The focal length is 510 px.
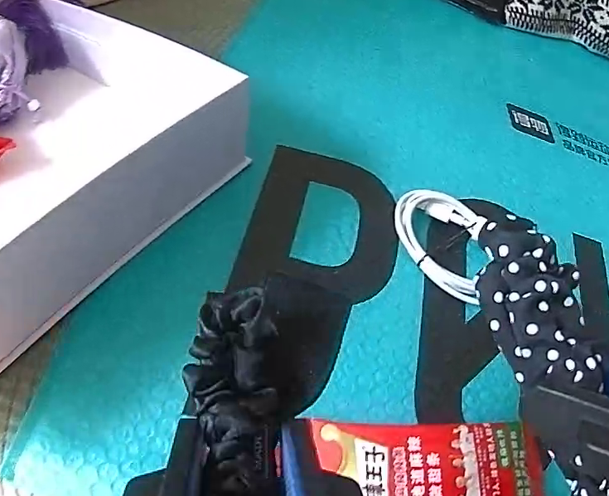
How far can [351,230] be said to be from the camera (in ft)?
0.907

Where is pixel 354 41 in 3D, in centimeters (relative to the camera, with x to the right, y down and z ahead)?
(4.5, -17.5, 40.6)

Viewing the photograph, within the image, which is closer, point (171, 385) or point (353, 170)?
point (171, 385)

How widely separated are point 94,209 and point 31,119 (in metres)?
0.148

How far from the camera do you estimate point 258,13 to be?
418 mm

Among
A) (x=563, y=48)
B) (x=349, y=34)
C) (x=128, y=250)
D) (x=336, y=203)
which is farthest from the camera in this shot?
(x=563, y=48)

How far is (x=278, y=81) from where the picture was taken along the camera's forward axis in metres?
0.353

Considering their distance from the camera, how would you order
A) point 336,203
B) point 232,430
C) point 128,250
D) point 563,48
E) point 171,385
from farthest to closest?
point 563,48
point 336,203
point 128,250
point 171,385
point 232,430

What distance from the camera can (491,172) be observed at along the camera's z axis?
327 millimetres

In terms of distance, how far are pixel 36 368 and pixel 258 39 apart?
304 mm

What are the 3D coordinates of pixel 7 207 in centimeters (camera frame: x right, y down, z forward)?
(-16.3, -2.5, 24.8)

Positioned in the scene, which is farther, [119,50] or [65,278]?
[119,50]

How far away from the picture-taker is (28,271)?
0.183m

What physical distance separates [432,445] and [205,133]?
17.7cm

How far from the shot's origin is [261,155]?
0.301 meters

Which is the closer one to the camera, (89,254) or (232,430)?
(232,430)

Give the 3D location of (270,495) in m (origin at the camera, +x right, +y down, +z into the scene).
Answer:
(-0.006, 0.053, 0.100)

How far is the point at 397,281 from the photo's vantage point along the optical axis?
26.0 cm

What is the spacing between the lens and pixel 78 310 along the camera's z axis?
0.219 m

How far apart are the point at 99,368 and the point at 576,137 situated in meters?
0.395

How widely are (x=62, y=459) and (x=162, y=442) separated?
0.043 m

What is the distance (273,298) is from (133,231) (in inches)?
5.10

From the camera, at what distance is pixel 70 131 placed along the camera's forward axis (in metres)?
0.291
